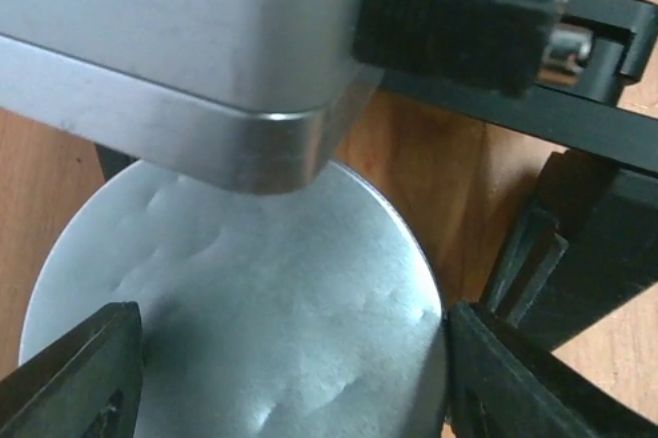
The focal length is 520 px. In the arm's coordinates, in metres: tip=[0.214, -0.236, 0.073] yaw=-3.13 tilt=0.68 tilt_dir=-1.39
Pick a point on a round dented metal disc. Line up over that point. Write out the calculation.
Round dented metal disc: pixel (291, 306)
Spot straight below the gripper: (294, 338)
Error right in the picture ~ -0.001 m
Error up in the picture ~ 0.006 m
Picture right, in the arm's axes = (cos(yaw), sin(yaw)) = (cos(-3.13), sin(-3.13)) = (-1.000, -0.012)
Picture up, in the arm's axes = (-sin(yaw), cos(yaw)) = (0.012, -1.000)
Move = error right * picture right + error up * picture up = -0.001 * (-1.000, -0.012) + 0.006 * (0.012, -1.000) = (0.001, -0.006) m
Target = tip + move = (0.214, -0.236) + (0.001, -0.006) = (0.215, -0.242) m
Distance to move = sqrt(0.001**2 + (-0.006)**2) = 0.006 m
Lined up before moving (within 0.02 m)? 0.006 < 0.02, so yes
